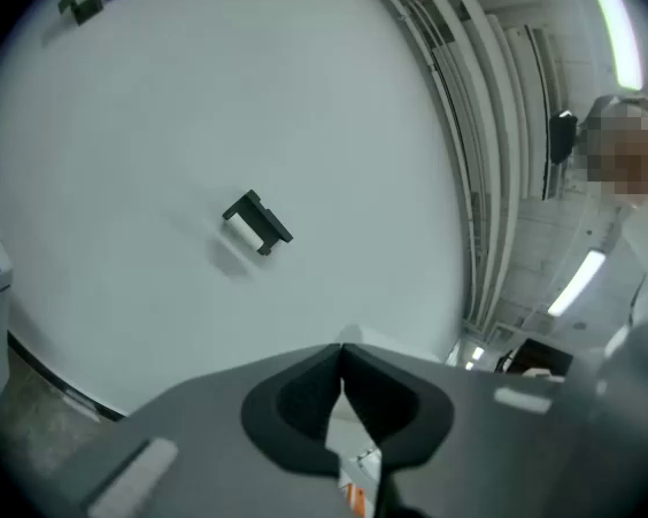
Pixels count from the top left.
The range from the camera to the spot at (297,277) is 61 centimeters.
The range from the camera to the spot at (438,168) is 93 centimeters.
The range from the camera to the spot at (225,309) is 51 centimeters.
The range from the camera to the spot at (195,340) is 47 centimeters.
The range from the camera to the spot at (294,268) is 60 centimeters.
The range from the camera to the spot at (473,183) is 114 centimeters.
